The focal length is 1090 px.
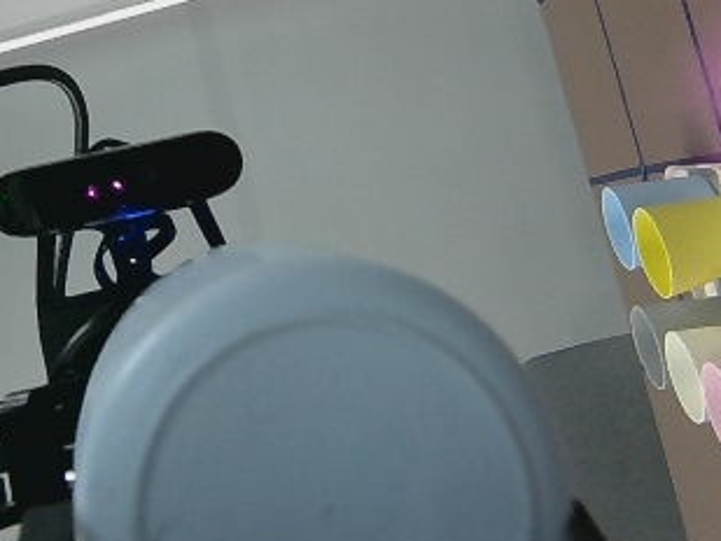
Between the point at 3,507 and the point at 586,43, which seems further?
the point at 586,43

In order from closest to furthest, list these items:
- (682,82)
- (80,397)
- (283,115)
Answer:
1. (80,397)
2. (682,82)
3. (283,115)

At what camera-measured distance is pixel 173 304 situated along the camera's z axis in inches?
5.03

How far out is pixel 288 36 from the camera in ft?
8.27

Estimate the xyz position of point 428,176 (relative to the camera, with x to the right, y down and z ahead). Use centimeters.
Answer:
(15.7, -22.1, 256.1)

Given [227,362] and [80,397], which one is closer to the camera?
[227,362]

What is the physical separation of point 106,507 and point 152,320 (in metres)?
0.02

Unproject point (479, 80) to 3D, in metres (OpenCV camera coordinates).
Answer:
(0.277, -0.444, 2.556)

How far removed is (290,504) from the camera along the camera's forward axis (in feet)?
0.41

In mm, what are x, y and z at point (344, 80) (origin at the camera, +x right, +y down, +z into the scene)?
(-37, -446, 2535)

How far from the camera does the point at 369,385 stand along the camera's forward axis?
124 millimetres

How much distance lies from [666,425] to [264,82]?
142.5cm

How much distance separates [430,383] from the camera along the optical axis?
0.12 metres

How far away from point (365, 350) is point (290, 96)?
244.6cm

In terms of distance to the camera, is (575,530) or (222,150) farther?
(222,150)

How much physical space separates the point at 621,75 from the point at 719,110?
237 millimetres

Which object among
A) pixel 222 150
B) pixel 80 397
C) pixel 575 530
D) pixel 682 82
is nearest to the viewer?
pixel 575 530

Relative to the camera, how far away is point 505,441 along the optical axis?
0.414ft

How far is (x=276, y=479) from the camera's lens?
12.3cm

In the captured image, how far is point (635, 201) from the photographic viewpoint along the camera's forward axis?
3.230 feet

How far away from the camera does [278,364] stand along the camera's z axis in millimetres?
122

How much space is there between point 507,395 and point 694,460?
1.24m

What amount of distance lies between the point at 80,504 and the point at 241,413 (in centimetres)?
2.2
